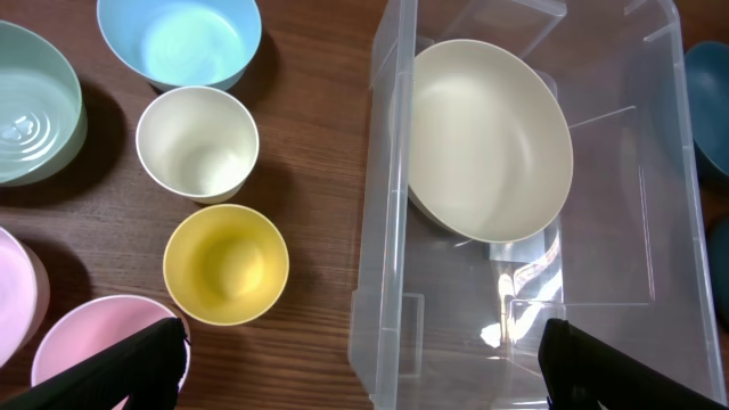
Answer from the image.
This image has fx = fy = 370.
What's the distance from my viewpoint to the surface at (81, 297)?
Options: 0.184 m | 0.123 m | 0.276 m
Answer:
0.276 m
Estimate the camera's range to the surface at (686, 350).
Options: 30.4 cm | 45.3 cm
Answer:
30.4 cm
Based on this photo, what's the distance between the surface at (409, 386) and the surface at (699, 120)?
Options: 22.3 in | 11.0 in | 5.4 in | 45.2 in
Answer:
22.3 in
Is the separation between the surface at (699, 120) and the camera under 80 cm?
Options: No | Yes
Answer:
Yes
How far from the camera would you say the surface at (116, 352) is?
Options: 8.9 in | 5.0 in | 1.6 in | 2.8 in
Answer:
2.8 in
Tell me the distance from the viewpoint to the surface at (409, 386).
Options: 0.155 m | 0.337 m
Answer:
0.337 m
